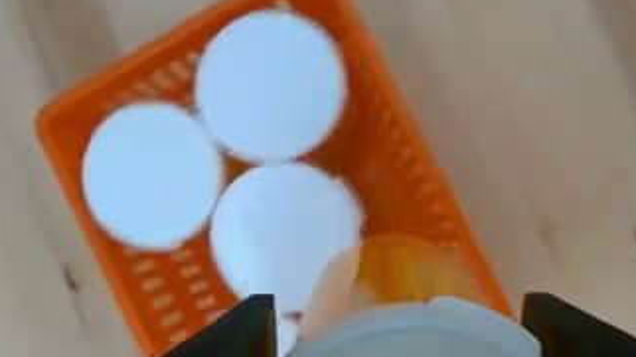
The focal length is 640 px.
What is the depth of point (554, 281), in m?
0.247
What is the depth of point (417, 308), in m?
0.084
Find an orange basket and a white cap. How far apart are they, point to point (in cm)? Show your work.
Orange basket: pixel (174, 296), depth ≈ 22.9 cm
White cap: pixel (153, 176), depth ≈ 19.6 cm
Difference across the image ≈ 4.1 cm
Depth difference = 22.9 − 19.6 = 3.3 cm
Distance = √(difference across the image² + depth difference²) = √(4.1² + 3.3²) = 5.3 cm
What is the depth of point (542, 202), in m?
0.247
